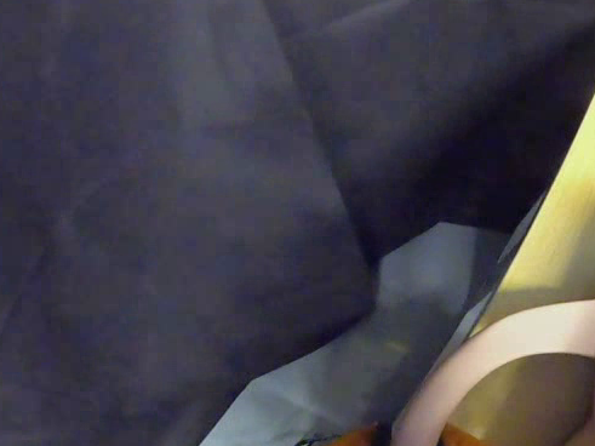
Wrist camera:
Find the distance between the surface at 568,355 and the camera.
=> About 12.9 centimetres.
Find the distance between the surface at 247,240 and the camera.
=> About 41.4 centimetres.
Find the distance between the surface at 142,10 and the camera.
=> About 22.8 centimetres.
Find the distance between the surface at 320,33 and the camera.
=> About 32.2 centimetres.
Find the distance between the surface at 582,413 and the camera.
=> About 11.4 centimetres.
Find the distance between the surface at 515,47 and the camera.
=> About 40.5 centimetres.
